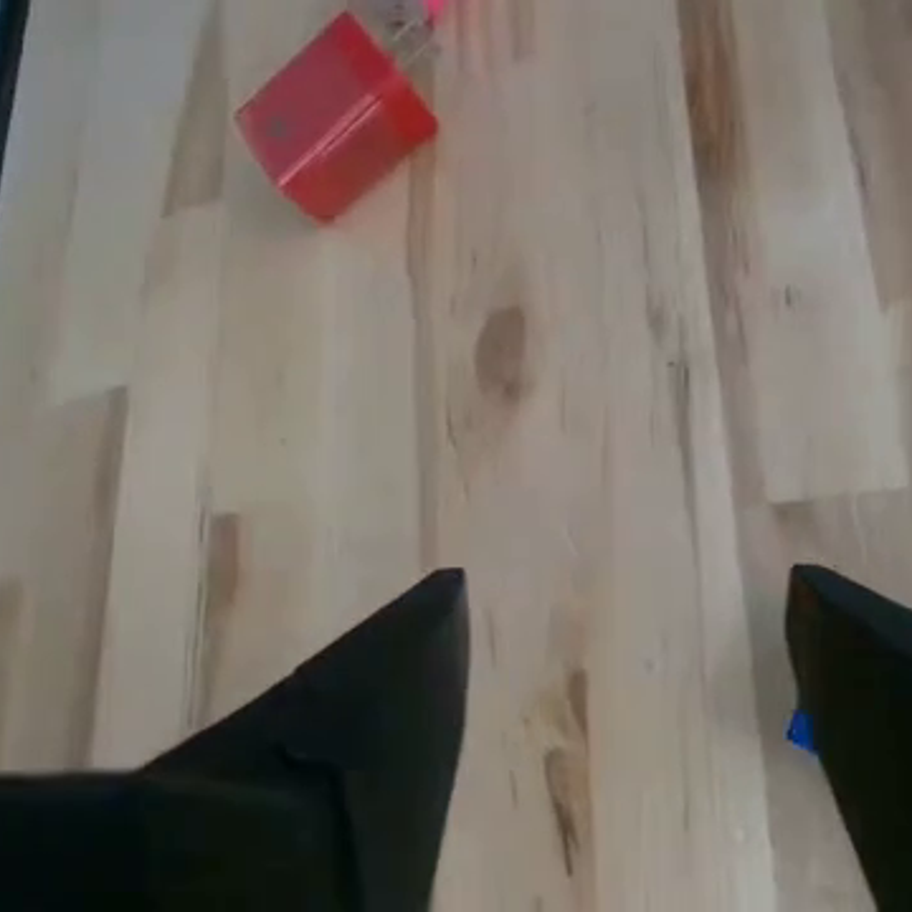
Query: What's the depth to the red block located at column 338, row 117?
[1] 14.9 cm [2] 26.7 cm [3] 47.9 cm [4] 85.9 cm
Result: 2
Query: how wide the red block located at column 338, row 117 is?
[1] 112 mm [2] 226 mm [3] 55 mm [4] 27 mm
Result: 3
